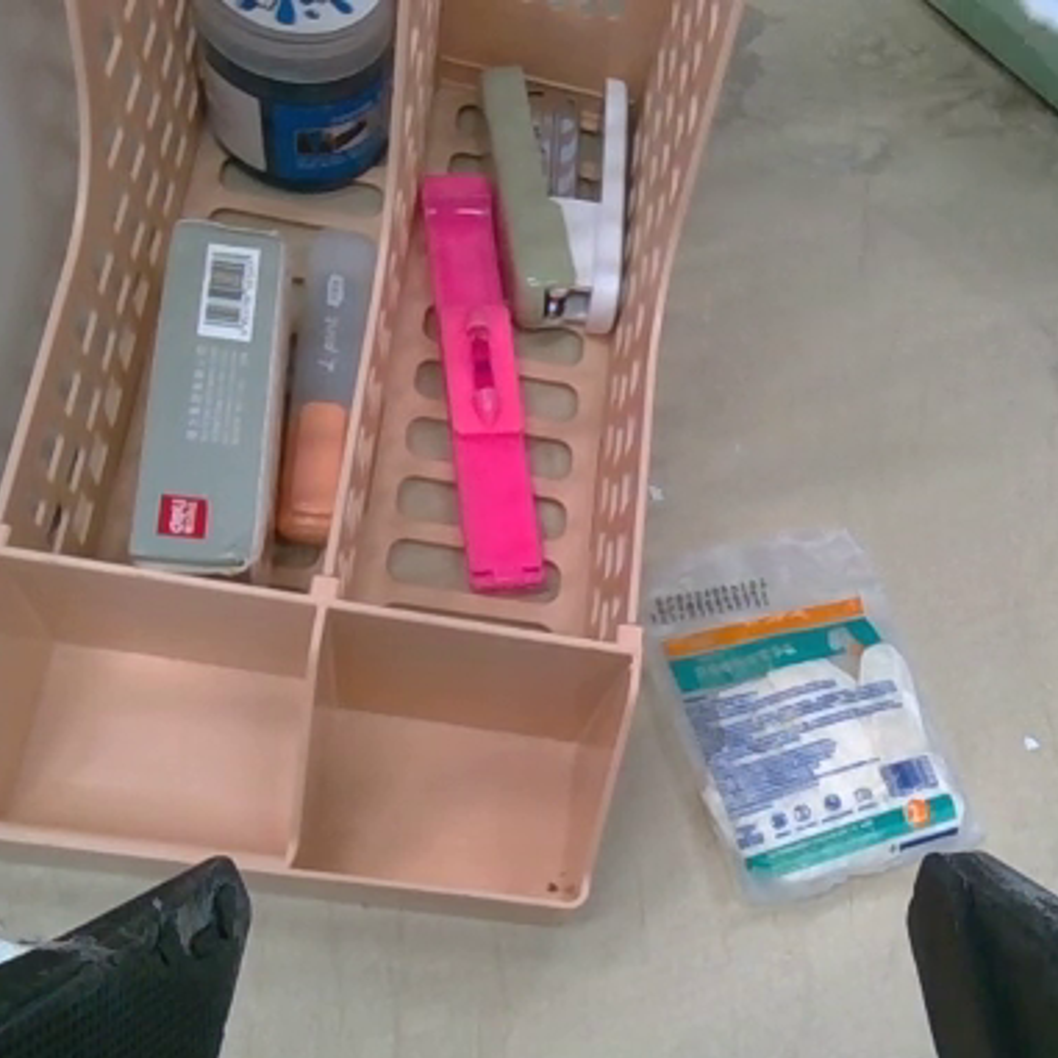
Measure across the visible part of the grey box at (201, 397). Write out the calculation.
Actual span ≈ 3.6 cm
Endpoints: (147, 393), (280, 405)
Span in the image = √((280 - 147)² + (405 - 393)²) = 134 px
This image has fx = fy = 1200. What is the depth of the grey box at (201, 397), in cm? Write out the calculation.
Depth = focal length × actual span / span in the image = 1200 × 3.6 / 134 = 32.2 cm
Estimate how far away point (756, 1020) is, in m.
0.382
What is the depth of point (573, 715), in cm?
36.6
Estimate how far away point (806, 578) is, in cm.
43.4
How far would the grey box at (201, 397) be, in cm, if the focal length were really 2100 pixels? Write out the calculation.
Depth = focal length × actual span / span in the image = 2100 × 3.6 / 134 = 56.4 cm
